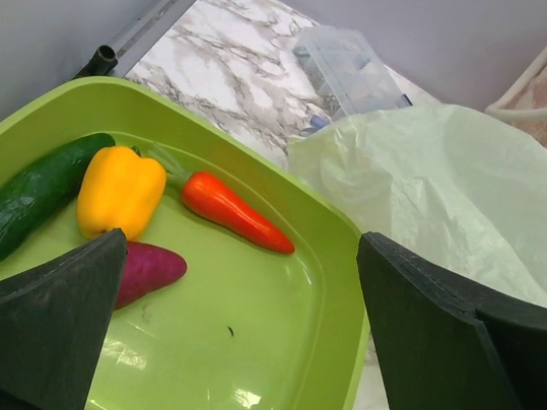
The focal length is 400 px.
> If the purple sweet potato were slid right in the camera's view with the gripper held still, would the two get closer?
Yes
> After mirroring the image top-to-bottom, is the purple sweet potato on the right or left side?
Left
